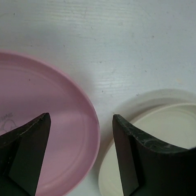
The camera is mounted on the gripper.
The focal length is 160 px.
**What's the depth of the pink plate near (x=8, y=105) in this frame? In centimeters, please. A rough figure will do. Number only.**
17

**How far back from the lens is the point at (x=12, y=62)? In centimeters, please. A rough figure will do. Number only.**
15

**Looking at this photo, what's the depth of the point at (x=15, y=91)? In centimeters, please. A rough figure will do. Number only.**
16

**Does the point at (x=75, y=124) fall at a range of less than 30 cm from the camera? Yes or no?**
yes

